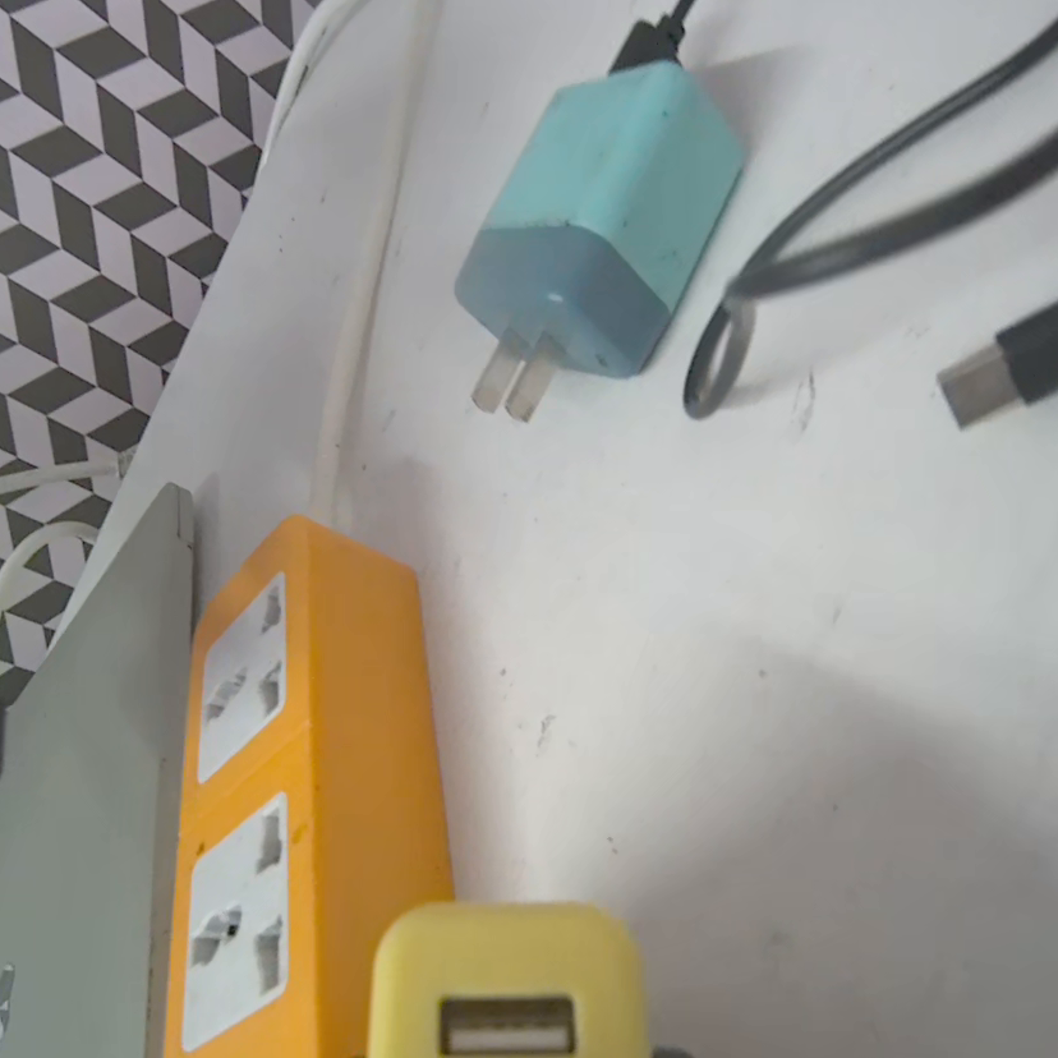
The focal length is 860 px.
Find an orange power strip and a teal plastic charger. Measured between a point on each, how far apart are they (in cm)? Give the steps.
Orange power strip: pixel (314, 809), depth: about 14.2 cm
Teal plastic charger: pixel (596, 234), depth: about 14.9 cm
Difference in the image plane: about 10.3 cm
Depth difference = 14.9 - 14.2 = 0.7 cm
Straight-line distance = sqrt(difference in the image plane^2 + depth difference^2) = sqrt(10.3^2 + 0.7^2) = 10.3 cm
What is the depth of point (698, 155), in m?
0.154
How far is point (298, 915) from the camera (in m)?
0.134
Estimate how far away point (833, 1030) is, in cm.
10.2
